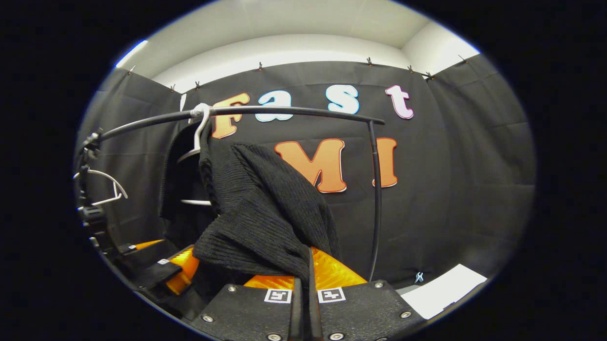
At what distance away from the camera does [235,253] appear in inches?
3.82

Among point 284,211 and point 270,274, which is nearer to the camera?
point 270,274

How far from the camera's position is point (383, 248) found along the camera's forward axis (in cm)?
79.9

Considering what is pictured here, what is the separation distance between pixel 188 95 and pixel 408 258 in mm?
2366

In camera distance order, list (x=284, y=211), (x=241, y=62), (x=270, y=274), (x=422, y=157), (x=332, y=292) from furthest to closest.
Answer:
1. (x=241, y=62)
2. (x=422, y=157)
3. (x=284, y=211)
4. (x=270, y=274)
5. (x=332, y=292)

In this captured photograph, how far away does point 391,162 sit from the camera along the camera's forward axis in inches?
31.75

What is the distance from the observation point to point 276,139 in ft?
2.782

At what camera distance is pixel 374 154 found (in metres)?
0.397

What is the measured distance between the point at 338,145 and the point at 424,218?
0.825 m

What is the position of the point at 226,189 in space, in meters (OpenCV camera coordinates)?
(-0.085, 0.023, 0.157)

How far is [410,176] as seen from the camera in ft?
2.602

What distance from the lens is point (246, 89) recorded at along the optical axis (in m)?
0.906

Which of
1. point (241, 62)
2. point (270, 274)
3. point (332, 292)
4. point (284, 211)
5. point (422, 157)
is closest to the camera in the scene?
point (332, 292)

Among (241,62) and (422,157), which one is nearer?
(422,157)

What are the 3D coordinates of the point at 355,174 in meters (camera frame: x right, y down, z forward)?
(0.277, 0.021, 0.805)

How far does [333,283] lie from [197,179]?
0.945 feet

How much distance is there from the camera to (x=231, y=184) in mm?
162

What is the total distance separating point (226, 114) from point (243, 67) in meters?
1.117

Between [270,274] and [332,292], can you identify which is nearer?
[332,292]

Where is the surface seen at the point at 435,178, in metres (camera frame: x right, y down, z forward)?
(0.885, 0.049, 0.780)

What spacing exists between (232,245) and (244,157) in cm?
12.4

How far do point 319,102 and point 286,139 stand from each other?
1.053ft

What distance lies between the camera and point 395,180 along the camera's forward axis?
31.77 inches
